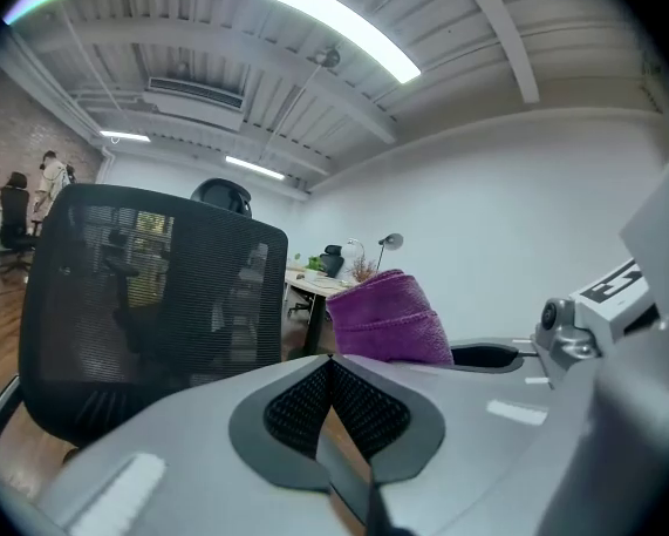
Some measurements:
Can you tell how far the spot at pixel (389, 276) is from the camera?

133 mm

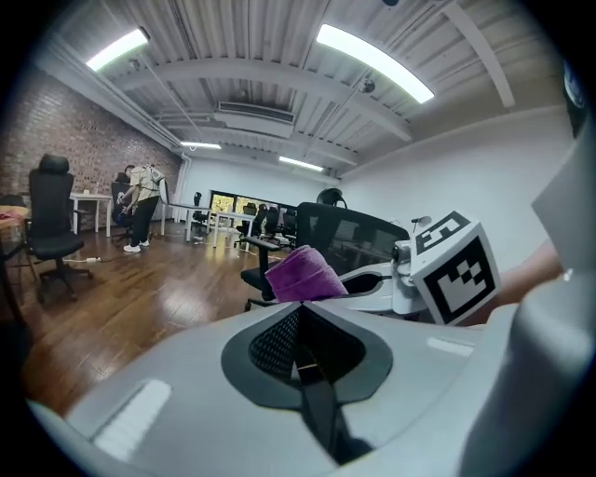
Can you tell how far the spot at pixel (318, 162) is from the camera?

4440 mm

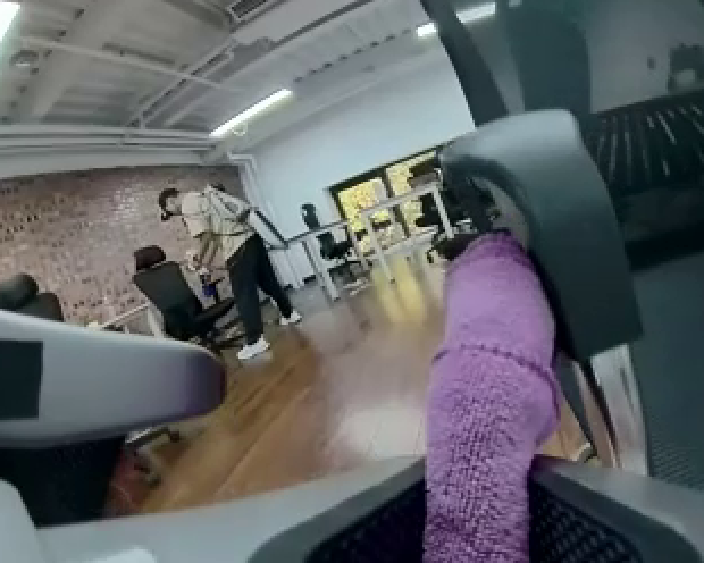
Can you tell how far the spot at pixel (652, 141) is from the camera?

304 mm

